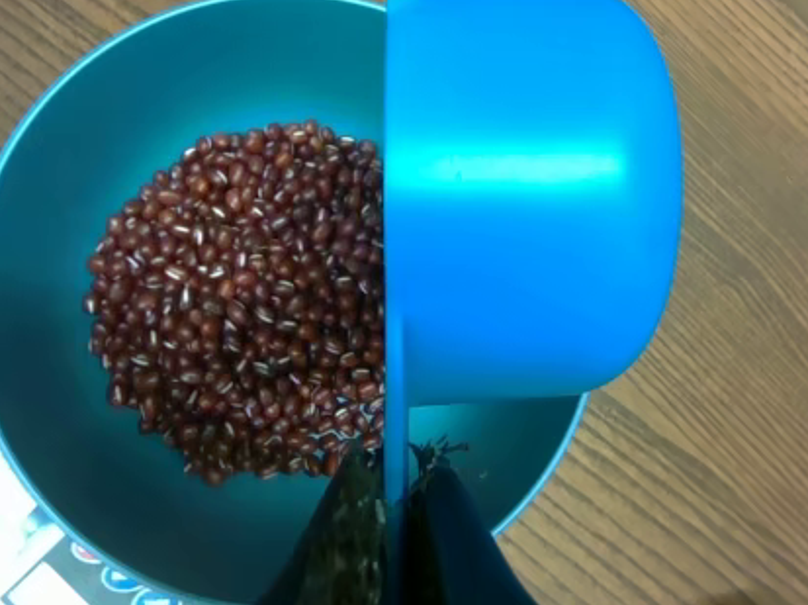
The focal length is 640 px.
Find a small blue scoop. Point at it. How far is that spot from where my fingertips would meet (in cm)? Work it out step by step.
Where the fingertips would meet: pixel (412, 486), depth ≈ 9.5 cm
Small blue scoop: pixel (533, 165), depth ≈ 9.3 cm
Forward = object depth - fingertip depth = 9.3 - 9.5 = -0.2 cm
Right of the fingertips ≈ 1.8 cm
Down from the fingertips ≈ -4.8 cm
Total distance = √(forward² + right² + down²) = √((-0.2)² + 1.8² + (-4.8)²) = 5.1 cm
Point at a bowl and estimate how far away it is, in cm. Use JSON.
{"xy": [251, 59], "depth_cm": 20.0}
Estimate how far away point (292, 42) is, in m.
0.196
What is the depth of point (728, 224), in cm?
33.6
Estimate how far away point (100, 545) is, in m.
0.144
